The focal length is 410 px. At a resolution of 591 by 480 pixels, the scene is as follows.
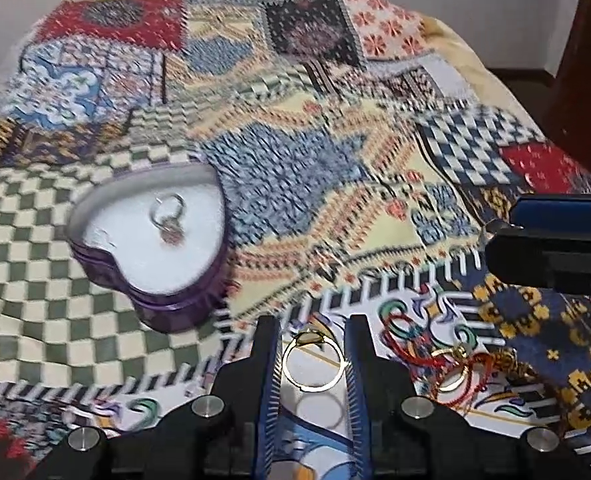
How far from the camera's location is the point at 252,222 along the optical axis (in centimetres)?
26.5

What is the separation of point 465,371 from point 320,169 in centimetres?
17.6

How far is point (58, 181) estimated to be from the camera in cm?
26.2

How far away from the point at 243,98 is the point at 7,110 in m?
0.266

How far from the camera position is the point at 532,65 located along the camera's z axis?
1832 mm

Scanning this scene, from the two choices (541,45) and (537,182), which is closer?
(537,182)

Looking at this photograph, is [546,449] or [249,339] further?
[249,339]

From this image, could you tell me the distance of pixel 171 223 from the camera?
228mm

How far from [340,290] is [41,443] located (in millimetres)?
164

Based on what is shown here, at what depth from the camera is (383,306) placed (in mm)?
190

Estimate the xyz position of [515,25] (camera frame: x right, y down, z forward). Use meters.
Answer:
(1.075, -1.053, 1.609)

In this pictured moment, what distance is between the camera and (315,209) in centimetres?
24.5

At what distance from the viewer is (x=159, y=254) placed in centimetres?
21.2

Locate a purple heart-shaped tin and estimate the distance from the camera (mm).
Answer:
(154,237), 222 mm

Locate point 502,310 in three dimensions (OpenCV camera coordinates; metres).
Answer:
(0.104, 0.036, 0.186)

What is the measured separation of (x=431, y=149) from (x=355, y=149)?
0.063 m

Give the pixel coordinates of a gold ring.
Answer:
(312,387)

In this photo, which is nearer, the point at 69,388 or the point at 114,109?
the point at 69,388

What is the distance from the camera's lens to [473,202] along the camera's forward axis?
0.268 metres
